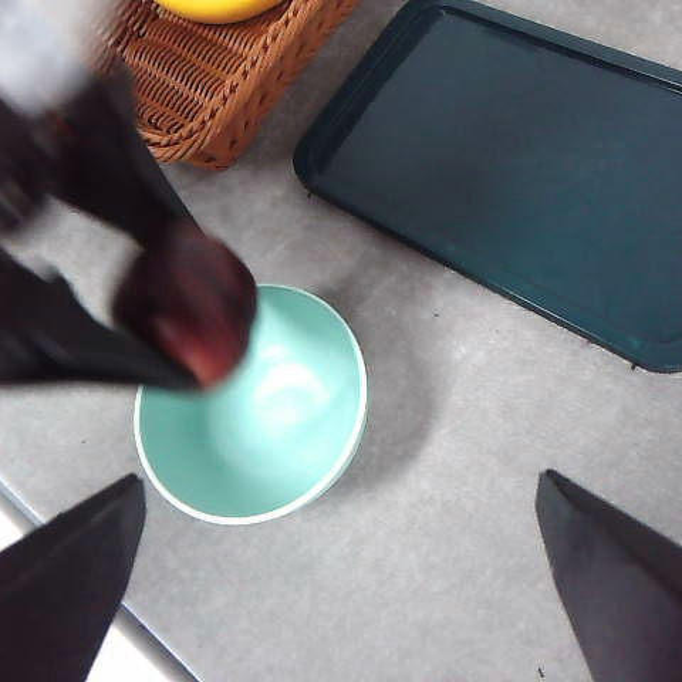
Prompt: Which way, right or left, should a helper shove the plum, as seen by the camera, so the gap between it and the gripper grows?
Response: Left

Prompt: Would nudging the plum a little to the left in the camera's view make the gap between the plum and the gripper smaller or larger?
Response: Larger

